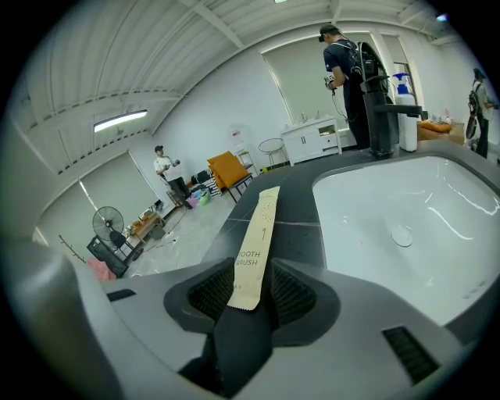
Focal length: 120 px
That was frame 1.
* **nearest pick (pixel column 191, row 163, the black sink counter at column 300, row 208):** the black sink counter at column 300, row 208
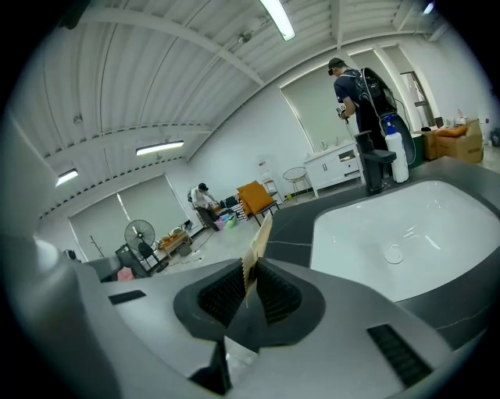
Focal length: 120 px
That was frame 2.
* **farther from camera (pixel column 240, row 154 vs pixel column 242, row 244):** pixel column 240, row 154
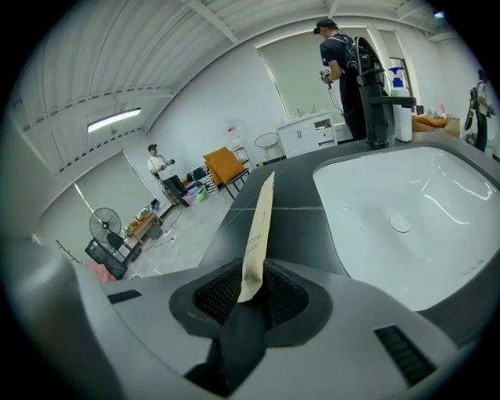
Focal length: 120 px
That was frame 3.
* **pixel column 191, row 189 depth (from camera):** 9.5 ft
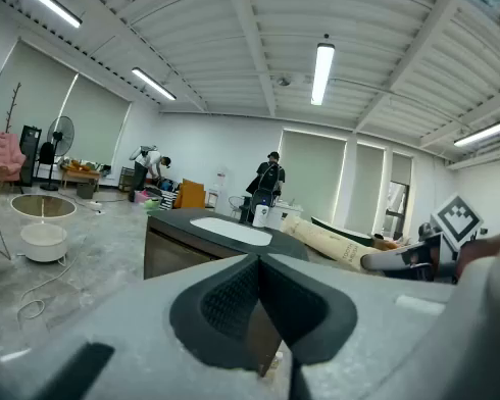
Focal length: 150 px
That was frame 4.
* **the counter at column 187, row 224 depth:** 2.6 ft
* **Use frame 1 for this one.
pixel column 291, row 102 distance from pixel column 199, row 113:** 7.5 ft
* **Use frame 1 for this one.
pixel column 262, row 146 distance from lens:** 8.6 ft
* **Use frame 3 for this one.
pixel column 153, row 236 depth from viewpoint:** 7.4 ft
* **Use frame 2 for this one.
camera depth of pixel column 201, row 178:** 14.6 ft
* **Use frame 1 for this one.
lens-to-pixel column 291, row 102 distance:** 6.3 ft
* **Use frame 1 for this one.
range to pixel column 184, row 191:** 9.8 ft
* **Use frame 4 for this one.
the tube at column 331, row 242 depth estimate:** 0.9 ft
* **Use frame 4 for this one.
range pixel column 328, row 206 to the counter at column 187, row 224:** 10.6 ft
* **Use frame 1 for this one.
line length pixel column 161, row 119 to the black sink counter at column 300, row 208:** 15.2 ft
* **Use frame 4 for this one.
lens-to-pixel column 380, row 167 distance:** 9.7 ft
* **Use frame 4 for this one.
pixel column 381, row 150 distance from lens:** 9.6 ft
